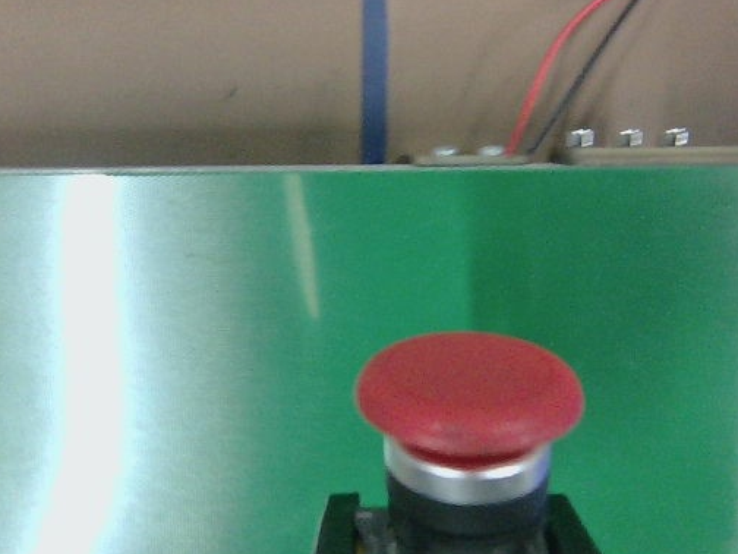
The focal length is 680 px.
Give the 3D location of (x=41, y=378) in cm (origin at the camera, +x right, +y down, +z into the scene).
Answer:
(-10.2, 3.2, 21.5)

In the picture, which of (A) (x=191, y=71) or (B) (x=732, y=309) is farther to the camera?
(A) (x=191, y=71)

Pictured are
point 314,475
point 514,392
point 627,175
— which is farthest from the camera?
point 314,475

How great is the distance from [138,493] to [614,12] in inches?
9.37

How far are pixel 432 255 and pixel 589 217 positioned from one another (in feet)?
0.15

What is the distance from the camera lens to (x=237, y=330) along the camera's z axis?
0.687 feet

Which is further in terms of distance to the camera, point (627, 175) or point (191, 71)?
point (191, 71)

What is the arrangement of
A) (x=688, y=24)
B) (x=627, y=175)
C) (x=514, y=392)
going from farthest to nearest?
(x=688, y=24)
(x=627, y=175)
(x=514, y=392)

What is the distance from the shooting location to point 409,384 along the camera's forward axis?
0.14 metres

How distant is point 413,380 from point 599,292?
0.300 ft

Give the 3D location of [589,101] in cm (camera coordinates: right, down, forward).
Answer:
(8.4, -6.7, 25.9)

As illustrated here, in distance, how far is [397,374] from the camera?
13.9 cm

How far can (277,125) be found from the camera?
0.872ft

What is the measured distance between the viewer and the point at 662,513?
21.8cm

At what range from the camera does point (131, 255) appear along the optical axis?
0.21 metres

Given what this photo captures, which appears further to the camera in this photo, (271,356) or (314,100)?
(314,100)

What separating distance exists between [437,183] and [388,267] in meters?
0.03

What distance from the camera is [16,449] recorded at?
0.724ft

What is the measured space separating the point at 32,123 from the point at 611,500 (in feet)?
0.83

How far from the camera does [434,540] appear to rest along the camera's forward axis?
12.3cm

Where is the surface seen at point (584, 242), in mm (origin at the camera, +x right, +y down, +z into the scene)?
(64, -10, 200)

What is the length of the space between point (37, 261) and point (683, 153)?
194 millimetres

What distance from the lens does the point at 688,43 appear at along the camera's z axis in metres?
0.25
